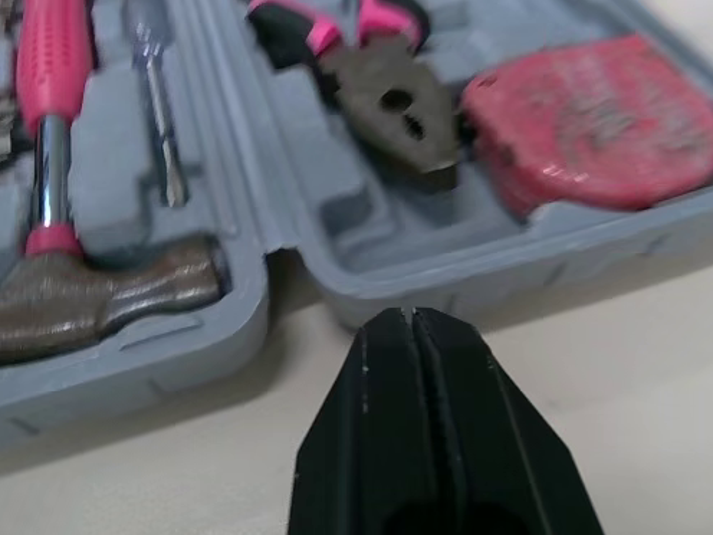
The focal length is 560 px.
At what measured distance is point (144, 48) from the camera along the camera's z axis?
0.18 metres

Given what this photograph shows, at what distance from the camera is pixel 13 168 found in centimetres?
15.0

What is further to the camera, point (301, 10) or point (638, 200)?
point (301, 10)

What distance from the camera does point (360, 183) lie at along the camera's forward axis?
13.7cm

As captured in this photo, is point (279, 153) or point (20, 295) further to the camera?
point (279, 153)

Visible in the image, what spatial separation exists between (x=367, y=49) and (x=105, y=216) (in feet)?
0.28

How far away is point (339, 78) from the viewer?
158 mm

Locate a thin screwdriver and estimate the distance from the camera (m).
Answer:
[155, 133], 0.153 m

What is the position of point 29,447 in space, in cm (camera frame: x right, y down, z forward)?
(-6.7, 3.7, 11.4)

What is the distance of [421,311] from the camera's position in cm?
9.3

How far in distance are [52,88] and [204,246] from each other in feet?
0.28

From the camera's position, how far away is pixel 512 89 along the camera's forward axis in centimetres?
15.0

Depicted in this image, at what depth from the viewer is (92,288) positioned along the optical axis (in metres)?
0.12

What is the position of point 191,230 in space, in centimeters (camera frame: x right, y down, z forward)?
(-3.8, -0.8, 12.9)

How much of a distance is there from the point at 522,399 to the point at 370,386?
0.061 ft

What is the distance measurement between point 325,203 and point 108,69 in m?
0.09

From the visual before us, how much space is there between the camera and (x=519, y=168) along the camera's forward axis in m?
0.14

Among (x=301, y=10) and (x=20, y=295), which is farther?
(x=301, y=10)
